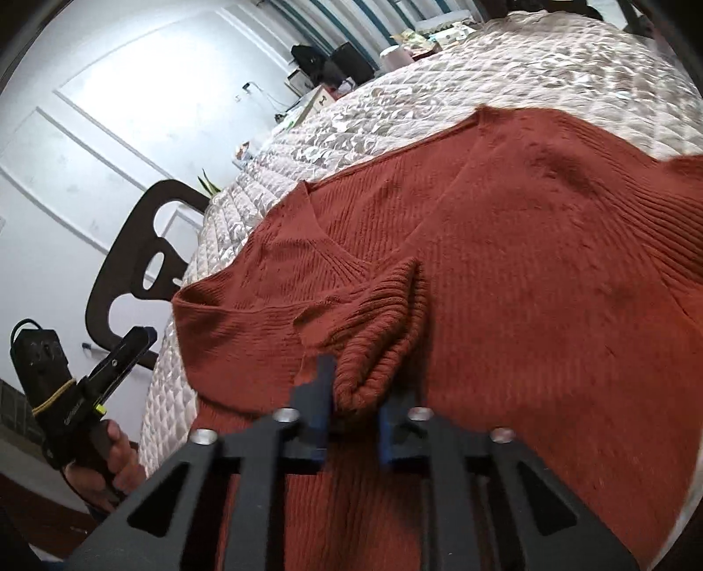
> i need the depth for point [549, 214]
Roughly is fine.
~10 cm
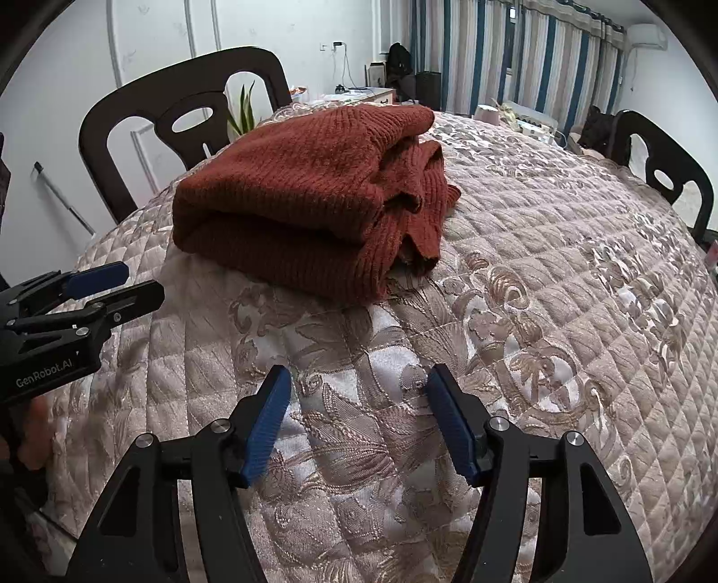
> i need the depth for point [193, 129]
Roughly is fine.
~33 cm
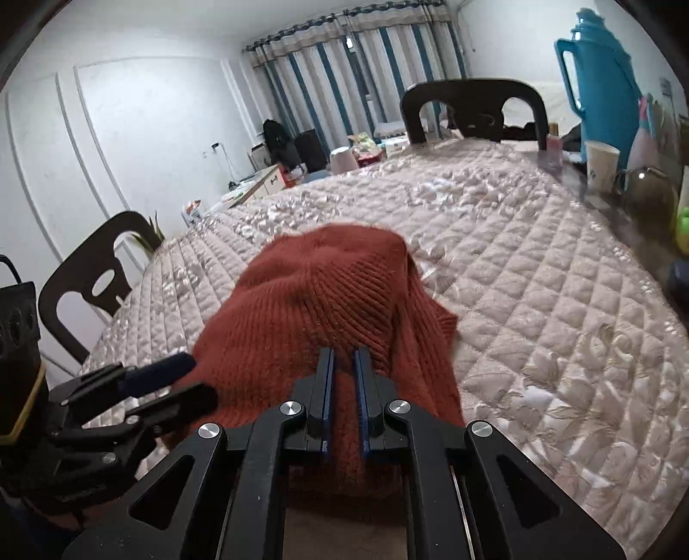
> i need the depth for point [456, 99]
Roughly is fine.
~47 cm
